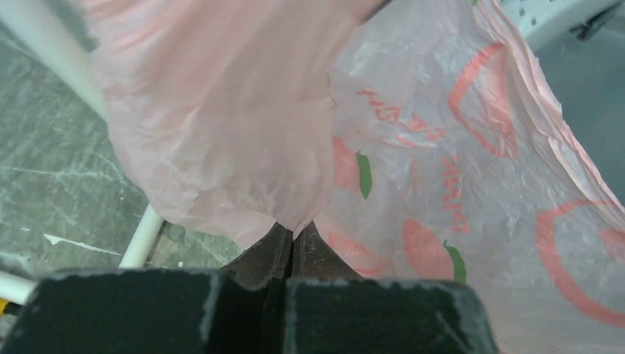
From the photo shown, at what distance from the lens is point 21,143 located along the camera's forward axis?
434 millimetres

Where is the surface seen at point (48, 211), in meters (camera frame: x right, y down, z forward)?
(-0.344, 0.042, 0.410)

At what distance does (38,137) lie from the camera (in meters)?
0.439

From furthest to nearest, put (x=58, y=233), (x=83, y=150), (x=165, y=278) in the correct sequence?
(x=83, y=150) → (x=58, y=233) → (x=165, y=278)

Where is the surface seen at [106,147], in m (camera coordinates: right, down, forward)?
(-0.290, -0.044, 0.445)

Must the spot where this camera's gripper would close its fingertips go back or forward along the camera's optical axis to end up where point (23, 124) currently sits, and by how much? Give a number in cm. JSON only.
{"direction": "forward", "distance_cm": 29.3}

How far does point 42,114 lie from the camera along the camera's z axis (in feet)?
1.477

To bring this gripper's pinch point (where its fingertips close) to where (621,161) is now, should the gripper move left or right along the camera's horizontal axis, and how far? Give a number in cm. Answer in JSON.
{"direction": "right", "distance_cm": 53.0}

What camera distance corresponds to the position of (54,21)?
0.596 feet

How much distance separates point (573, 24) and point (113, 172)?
0.602 m

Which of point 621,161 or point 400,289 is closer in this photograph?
point 400,289

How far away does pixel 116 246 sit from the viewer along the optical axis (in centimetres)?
40.5

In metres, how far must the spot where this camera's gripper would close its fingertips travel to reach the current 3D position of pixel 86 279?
0.117

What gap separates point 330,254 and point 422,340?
6.2 centimetres

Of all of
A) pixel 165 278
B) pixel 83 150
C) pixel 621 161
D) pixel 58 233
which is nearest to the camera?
pixel 165 278

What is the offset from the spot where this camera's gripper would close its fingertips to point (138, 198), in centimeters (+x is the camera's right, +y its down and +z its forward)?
(-22.8, 0.9, 27.9)

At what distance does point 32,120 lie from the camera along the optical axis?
0.446m

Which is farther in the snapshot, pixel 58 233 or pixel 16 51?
pixel 16 51

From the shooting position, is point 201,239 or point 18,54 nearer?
point 201,239

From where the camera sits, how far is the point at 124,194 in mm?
428

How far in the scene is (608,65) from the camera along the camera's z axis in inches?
23.62

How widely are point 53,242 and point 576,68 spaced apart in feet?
2.927

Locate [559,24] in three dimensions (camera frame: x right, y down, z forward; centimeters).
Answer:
(27.9, -17.3, 35.4)

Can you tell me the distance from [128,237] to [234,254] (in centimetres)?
13.8

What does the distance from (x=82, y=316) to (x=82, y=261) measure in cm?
46.0

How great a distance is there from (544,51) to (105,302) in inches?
30.22

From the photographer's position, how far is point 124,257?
1.243ft
